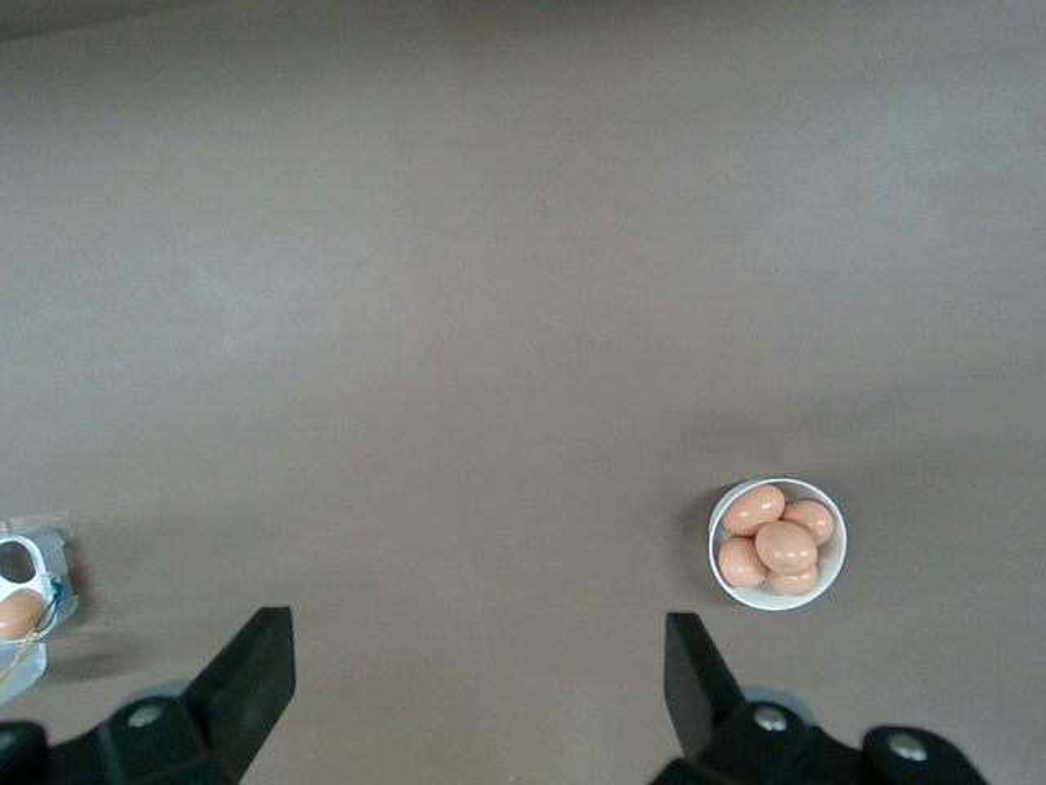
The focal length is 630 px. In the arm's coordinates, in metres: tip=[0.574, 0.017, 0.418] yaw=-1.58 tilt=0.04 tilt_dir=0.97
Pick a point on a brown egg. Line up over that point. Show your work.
Brown egg: at (760, 506)
Spot straight below the gripper: (526, 417)
Error right in the image: about 0.202 m
Error up in the image: about -0.075 m
Image right, in the arm's axes = (cos(yaw), sin(yaw)) = (cos(-1.58), sin(-1.58)) = (-0.009, -1.000)
Image up, in the arm's axes = (-sin(yaw), cos(yaw)) = (1.000, -0.009)
Move = error right * image right + error up * image up = 0.202 * (-0.009, -1.000) + (-0.075) * (1.000, -0.009) = (-0.077, -0.201) m
Goal = tip + move = (0.574, 0.017) + (-0.077, -0.201) = (0.497, -0.184) m
Length of the move = sqrt((-0.077)^2 + (-0.201)^2) = 0.215 m
Lined up already (within 0.02 m)? 0.215 >= 0.02, so no
